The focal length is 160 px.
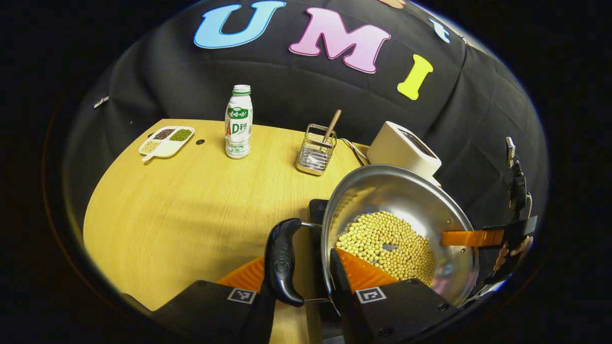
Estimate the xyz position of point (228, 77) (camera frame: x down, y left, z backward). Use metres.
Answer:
(-0.402, 0.282, -0.451)

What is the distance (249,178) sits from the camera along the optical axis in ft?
1.119

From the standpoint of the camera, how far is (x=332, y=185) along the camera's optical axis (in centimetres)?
38.6

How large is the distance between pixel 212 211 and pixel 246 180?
110 mm

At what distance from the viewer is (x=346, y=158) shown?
49.9 cm

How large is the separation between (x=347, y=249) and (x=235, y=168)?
305 mm

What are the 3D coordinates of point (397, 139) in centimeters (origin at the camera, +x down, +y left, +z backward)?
(-10.4, -24.9, -38.3)

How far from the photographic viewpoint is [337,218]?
19.6 centimetres

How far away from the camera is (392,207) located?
0.245m

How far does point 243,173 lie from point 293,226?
0.261m

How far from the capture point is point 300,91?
0.549 meters

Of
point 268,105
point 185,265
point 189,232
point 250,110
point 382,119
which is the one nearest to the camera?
point 185,265

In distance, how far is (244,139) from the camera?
1.156 feet

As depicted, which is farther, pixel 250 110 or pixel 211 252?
pixel 250 110

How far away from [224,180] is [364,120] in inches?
24.76

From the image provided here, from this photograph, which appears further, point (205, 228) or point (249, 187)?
point (249, 187)

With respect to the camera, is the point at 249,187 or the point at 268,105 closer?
the point at 249,187

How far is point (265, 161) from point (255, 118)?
1.018ft

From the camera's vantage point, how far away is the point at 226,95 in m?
0.501

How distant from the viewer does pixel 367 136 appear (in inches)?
28.86

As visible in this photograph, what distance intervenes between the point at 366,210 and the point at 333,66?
0.576 m

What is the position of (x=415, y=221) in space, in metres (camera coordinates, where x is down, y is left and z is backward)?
(0.100, -0.202, -0.234)

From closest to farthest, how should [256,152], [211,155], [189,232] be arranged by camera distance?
[189,232] → [211,155] → [256,152]
